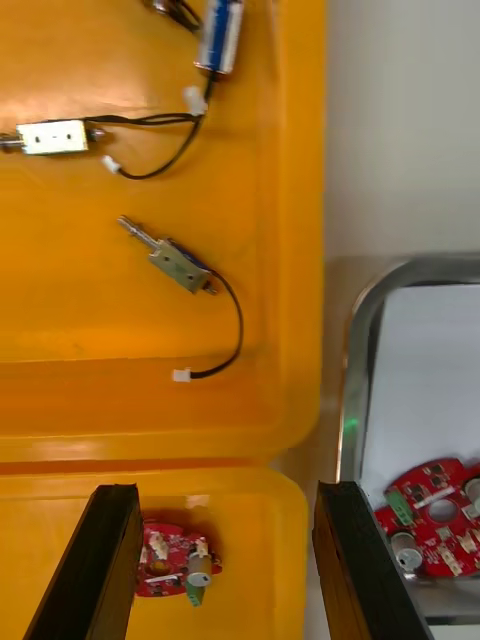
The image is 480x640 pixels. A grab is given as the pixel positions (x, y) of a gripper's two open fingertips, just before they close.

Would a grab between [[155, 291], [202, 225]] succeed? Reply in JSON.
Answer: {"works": true}

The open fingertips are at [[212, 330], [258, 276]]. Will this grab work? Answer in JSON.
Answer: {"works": false, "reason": "slips"}

